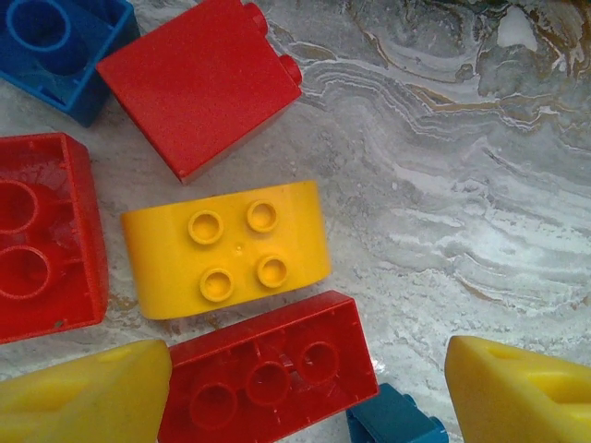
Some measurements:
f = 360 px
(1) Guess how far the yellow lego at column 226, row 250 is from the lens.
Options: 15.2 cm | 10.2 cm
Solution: 10.2 cm
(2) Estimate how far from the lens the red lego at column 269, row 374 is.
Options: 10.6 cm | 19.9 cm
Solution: 10.6 cm
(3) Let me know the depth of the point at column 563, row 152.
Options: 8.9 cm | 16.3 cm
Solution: 16.3 cm
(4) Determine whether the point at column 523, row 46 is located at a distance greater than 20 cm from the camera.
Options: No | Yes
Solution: No
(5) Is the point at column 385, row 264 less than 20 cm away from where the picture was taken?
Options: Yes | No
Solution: Yes
